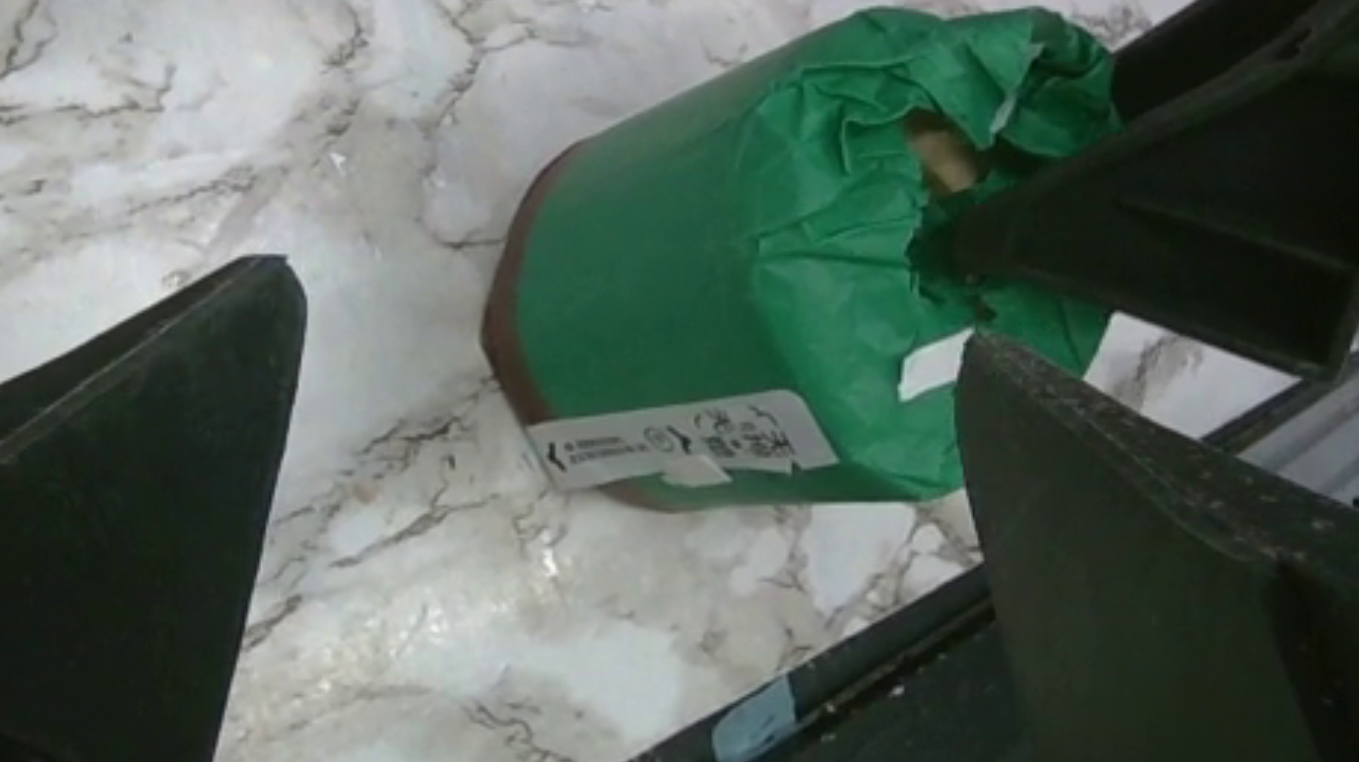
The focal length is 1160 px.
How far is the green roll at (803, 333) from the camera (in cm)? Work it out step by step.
Physical size ≈ 10.0 cm
Opposite edges: (795, 42), (808, 499)
Apparent size = √((808 - 795)² + (499 - 42)²) = 457 px
Depth = focal length · physical size / apparent size = 1160 · 10.0 / 457 = 25.4 cm
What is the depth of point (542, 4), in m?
0.351
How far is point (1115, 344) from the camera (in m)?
0.518
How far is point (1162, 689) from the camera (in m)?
0.089
